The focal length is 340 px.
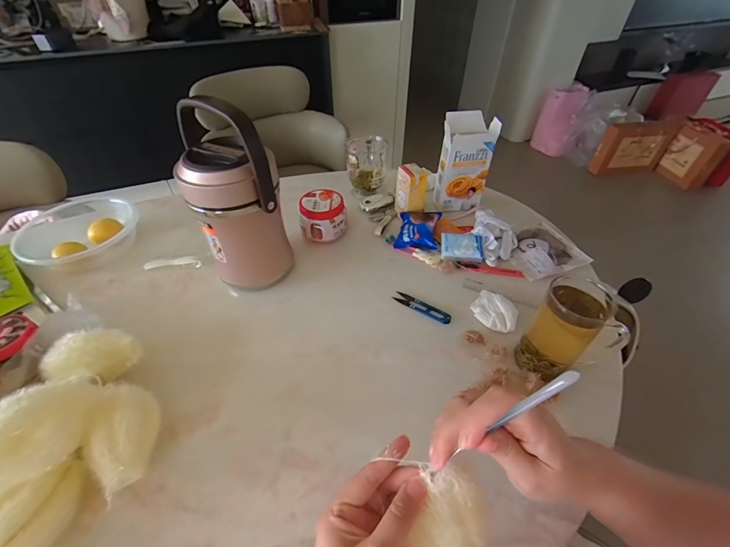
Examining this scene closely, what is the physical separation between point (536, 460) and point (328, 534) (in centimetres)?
15.3

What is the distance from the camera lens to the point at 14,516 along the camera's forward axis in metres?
0.303

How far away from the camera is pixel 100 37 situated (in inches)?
51.91

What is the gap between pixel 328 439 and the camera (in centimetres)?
40.7

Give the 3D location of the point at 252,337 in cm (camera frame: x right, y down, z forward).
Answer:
(-17.2, 9.9, 51.4)

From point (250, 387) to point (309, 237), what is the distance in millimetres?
304

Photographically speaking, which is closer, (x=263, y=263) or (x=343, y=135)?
(x=263, y=263)

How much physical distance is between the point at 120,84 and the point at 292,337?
1387mm

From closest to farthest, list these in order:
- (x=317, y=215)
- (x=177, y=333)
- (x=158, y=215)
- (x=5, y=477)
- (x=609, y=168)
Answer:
(x=5, y=477) → (x=177, y=333) → (x=317, y=215) → (x=158, y=215) → (x=609, y=168)

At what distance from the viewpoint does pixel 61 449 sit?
12.95 inches

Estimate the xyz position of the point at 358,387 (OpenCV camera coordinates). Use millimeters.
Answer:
(-8, 154, 452)

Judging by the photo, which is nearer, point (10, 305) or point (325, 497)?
point (325, 497)

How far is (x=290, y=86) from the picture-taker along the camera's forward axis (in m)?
1.331

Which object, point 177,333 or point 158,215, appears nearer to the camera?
point 177,333

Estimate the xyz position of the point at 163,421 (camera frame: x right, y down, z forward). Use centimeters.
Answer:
(-25.4, 18.6, 42.2)

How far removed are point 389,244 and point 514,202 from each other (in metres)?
0.332

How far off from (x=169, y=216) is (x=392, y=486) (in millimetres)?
702

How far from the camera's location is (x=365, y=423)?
1.372ft

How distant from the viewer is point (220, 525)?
349 millimetres

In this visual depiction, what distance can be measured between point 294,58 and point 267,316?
4.438 feet

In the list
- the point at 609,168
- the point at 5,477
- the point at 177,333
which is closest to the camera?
the point at 5,477

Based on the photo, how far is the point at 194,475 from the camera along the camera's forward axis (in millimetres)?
381

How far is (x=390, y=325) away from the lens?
1.710 feet
